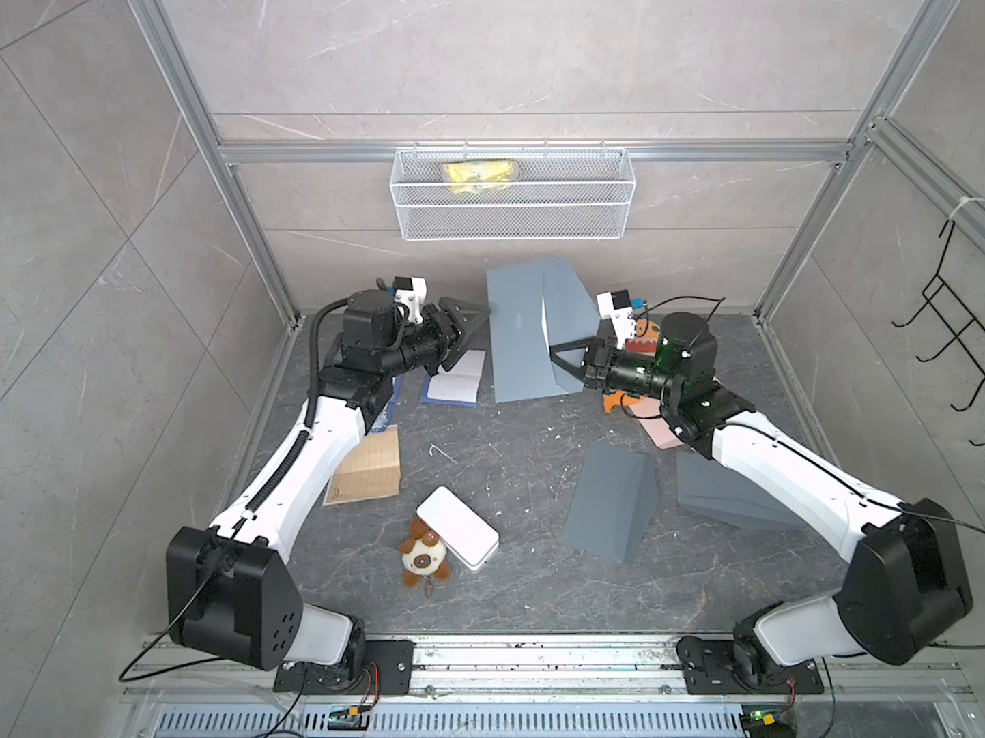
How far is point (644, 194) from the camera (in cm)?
101.7
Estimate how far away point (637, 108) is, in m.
0.89
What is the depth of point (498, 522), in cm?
90.0
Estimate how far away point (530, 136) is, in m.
0.93
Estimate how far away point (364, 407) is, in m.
0.57
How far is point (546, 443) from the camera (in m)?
1.00
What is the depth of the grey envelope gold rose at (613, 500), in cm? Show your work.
Edge pixels: (598, 552), (628, 449)
True span ~ 20.8 cm
Span in pixels = sqrt((628 - 598)**2 + (552 - 449)**2) = 107 px
Focal length ~ 500 px
Distance = focal length * true span / span in pixels = 500 * 20.8 / 107 = 97.2 cm
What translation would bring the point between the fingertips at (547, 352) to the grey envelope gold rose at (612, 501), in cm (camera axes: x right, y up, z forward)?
13.7, -27.5, 17.7
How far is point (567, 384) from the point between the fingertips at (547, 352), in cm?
6.0
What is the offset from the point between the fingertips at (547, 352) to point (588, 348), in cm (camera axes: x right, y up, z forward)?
5.6, 0.6, -3.8
